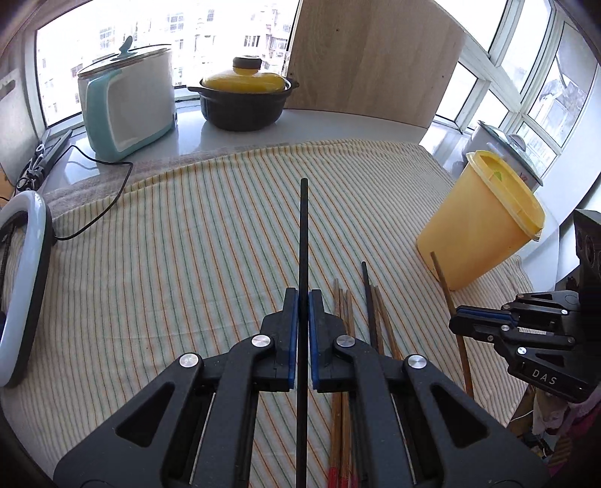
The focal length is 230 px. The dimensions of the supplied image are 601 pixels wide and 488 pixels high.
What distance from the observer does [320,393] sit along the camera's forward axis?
0.496 ft

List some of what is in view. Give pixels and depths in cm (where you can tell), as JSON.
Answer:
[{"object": "cable", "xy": [118, 195]}, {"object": "yellow lid", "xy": [243, 82], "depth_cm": 29.0}, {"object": "black chopstick", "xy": [303, 233]}, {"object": "wooden board", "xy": [375, 56], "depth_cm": 40.2}, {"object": "ring light", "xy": [22, 285]}]

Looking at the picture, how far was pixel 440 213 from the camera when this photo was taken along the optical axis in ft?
0.738

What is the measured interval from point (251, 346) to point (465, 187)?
227mm

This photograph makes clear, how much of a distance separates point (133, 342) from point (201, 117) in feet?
1.270

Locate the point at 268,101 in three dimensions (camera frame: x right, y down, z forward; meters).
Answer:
(-0.051, -0.215, 0.316)

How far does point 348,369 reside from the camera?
0.220 ft

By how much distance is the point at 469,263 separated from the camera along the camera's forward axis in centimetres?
19.9

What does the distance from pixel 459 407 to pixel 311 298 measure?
81mm

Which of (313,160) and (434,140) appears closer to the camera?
(313,160)

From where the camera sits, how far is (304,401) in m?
0.099

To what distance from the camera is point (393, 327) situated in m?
0.199

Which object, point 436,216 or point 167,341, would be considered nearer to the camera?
point 167,341

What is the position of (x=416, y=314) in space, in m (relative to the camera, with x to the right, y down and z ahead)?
(0.120, 0.079, 0.212)

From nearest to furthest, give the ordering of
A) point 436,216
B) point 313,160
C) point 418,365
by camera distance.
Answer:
1. point 418,365
2. point 436,216
3. point 313,160

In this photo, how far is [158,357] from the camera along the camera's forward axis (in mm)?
137

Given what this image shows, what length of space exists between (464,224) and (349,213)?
137 millimetres

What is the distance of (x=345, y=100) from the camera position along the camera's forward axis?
0.485 metres
